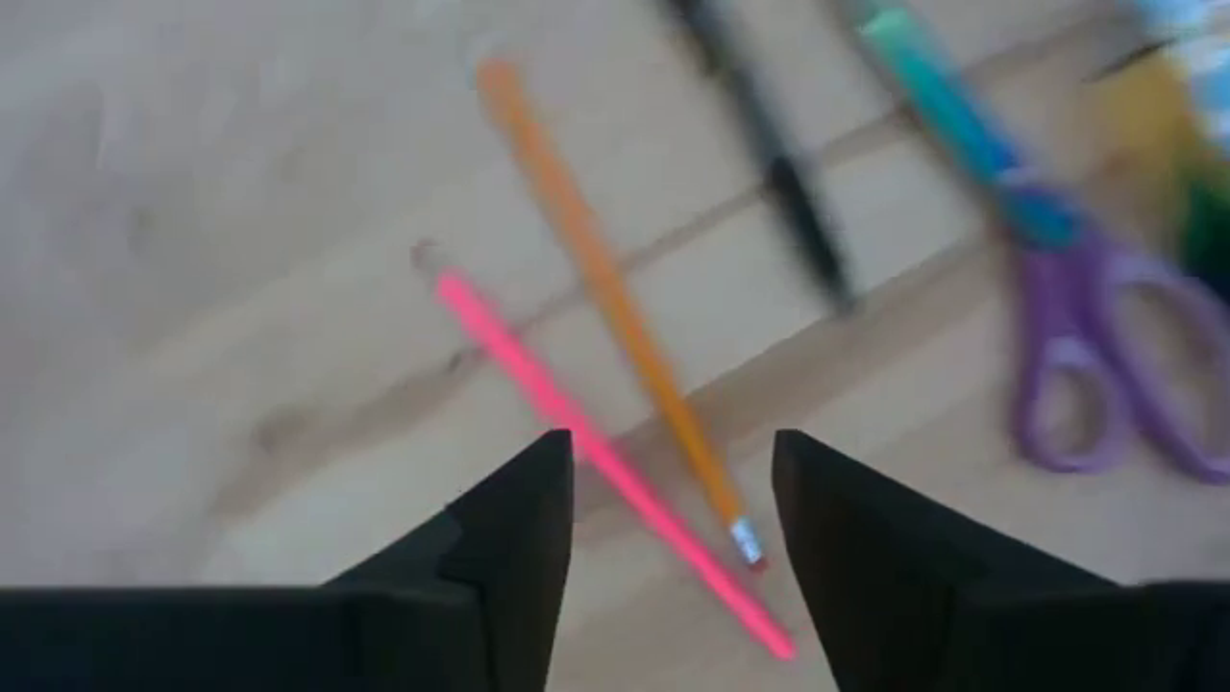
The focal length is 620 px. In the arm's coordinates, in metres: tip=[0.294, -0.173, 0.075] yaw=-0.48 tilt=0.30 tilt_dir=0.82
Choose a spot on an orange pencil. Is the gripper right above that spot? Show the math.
Orange pencil: pixel (569, 214)
Where the gripper would land: (631, 396)
Error right in the picture ≈ -0.018 m
Error up in the picture ≈ 0.056 m
Picture right, in the arm's axes = (cos(yaw), sin(yaw)) = (cos(-0.48), sin(-0.48)) = (0.887, -0.462)
Picture up, in the arm's axes = (-sin(yaw), cos(yaw)) = (0.462, 0.887)
Move = error right · picture right + error up · picture up = -0.018 · (0.887, -0.462) + 0.056 · (0.462, 0.887) = (0.010, 0.058) m
Goal = tip + move = (0.294, -0.173) + (0.010, 0.058) = (0.304, -0.115) m
Length of the move = √(0.010² + 0.058²) = 0.059 m
Lined up (within 0.02 m)? 0.059 ≥ 0.02, so no
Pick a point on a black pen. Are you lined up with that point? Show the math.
Black pen: pixel (723, 64)
Where the gripper would land: (631, 396)
Error right in the picture ≈ 0.029 m
Error up in the picture ≈ 0.102 m
Picture right, in the arm's axes = (cos(yaw), sin(yaw)) = (cos(-0.48), sin(-0.48)) = (0.887, -0.462)
Picture up, in the arm's axes = (-sin(yaw), cos(yaw)) = (0.462, 0.887)
Move = error right · picture right + error up · picture up = 0.029 · (0.887, -0.462) + 0.102 · (0.462, 0.887) = (0.073, 0.077) m
Goal = tip + move = (0.294, -0.173) + (0.073, 0.077) = (0.367, -0.096) m
Length of the move = √(0.073² + 0.077²) = 0.106 m
Lined up (within 0.02 m)? 0.106 ≥ 0.02, so no
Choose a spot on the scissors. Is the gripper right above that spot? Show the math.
Scissors: pixel (1079, 266)
Where the gripper would land: (631, 396)
Error right in the picture ≈ 0.138 m
Error up in the picture ≈ 0.039 m
Picture right, in the arm's axes = (cos(yaw), sin(yaw)) = (cos(-0.48), sin(-0.48)) = (0.887, -0.462)
Picture up, in the arm's axes = (-sin(yaw), cos(yaw)) = (0.462, 0.887)
Move = error right · picture right + error up · picture up = 0.138 · (0.887, -0.462) + 0.039 · (0.462, 0.887) = (0.140, -0.029) m
Goal = tip + move = (0.294, -0.173) + (0.140, -0.029) = (0.434, -0.202) m
Length of the move = √(0.140² + (-0.029)²) = 0.143 m
Lined up (within 0.02 m)? 0.143 ≥ 0.02, so no
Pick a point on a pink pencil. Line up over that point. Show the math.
Pink pencil: pixel (481, 320)
Where the gripper would land: (631, 396)
Error right in the picture ≈ -0.045 m
Error up in the picture ≈ 0.024 m
Picture right, in the arm's axes = (cos(yaw), sin(yaw)) = (cos(-0.48), sin(-0.48)) = (0.887, -0.462)
Picture up, in the arm's axes = (-sin(yaw), cos(yaw)) = (0.462, 0.887)
Move = error right · picture right + error up · picture up = -0.045 · (0.887, -0.462) + 0.024 · (0.462, 0.887) = (-0.029, 0.042) m
Goal = tip + move = (0.294, -0.173) + (-0.029, 0.042) = (0.265, -0.131) m
Length of the move = √((-0.029)² + 0.042²) = 0.051 m
Lined up already (within 0.02 m)? 0.051 ≥ 0.02, so no
